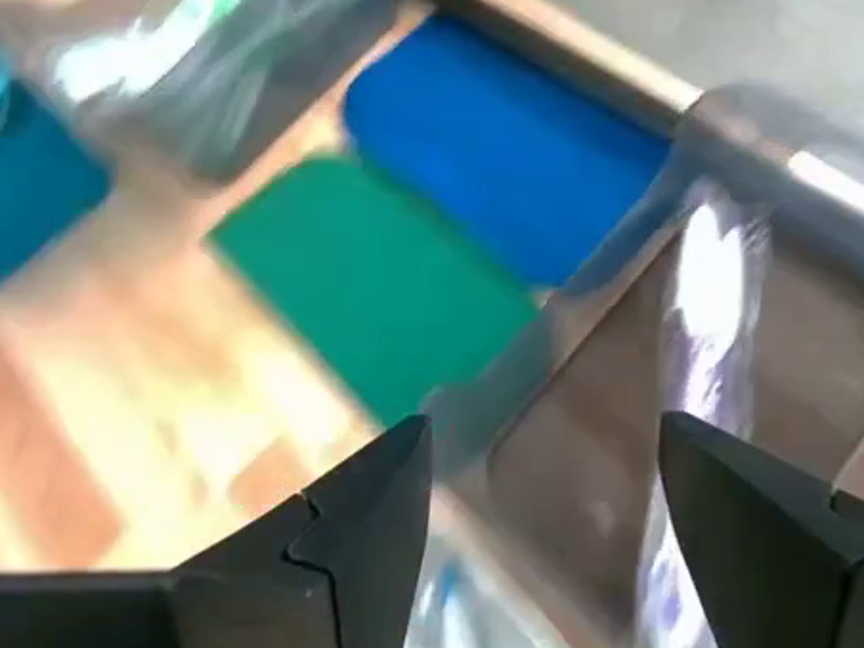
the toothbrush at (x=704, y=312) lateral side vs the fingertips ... right
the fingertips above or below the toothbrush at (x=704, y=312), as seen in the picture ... below
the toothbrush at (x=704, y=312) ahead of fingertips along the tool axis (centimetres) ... 15.6
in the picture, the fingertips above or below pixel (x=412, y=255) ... below
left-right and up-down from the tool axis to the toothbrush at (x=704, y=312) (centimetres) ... 7.8 to the right and 3.2 down
